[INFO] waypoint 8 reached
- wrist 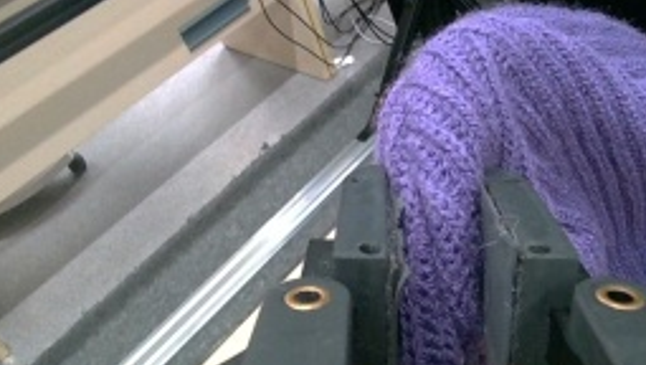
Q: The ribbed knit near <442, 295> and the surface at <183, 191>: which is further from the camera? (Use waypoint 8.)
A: The surface at <183, 191>.
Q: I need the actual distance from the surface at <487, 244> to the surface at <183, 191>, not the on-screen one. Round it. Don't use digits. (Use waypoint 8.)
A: One hundred fifty-three centimetres.
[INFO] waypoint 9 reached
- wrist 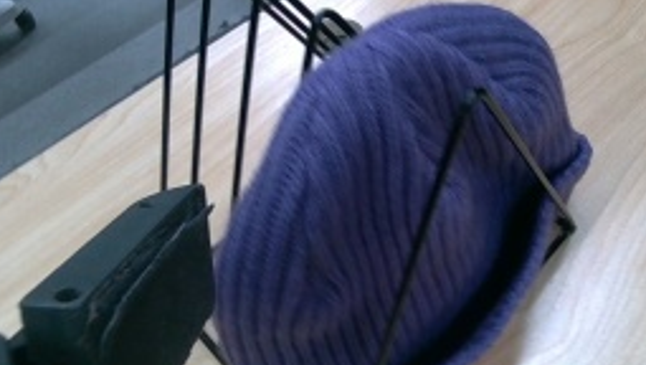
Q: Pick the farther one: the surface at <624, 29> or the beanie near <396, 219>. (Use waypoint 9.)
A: The surface at <624, 29>.
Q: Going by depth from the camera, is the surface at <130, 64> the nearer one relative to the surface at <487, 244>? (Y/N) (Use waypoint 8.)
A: N.
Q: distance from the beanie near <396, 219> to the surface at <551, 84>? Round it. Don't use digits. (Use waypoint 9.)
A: Nine centimetres.
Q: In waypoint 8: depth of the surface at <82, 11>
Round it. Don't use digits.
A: Eighty-eight centimetres.
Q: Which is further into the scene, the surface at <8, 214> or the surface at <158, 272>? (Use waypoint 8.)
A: The surface at <8, 214>.
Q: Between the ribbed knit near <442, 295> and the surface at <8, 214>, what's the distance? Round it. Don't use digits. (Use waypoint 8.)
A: One hundred ninety centimetres.
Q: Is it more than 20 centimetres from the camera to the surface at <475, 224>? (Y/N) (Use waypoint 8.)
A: N.
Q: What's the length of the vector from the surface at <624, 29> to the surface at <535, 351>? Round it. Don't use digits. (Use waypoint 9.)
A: Twenty-seven centimetres.
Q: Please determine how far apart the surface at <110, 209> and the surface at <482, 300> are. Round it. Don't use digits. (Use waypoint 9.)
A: Twenty-six centimetres.
